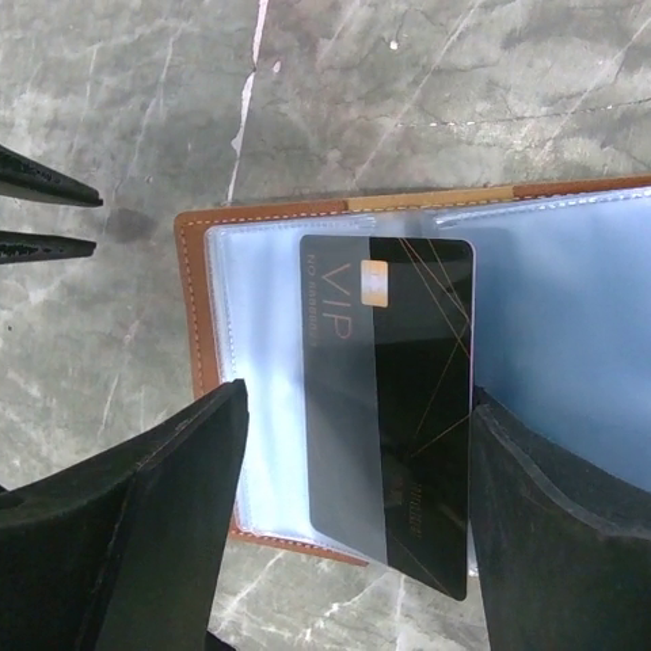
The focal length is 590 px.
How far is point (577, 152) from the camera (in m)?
0.137
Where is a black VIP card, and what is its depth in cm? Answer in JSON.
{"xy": [388, 285], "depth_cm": 13.9}
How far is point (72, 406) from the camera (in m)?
0.229
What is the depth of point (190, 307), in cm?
18.9
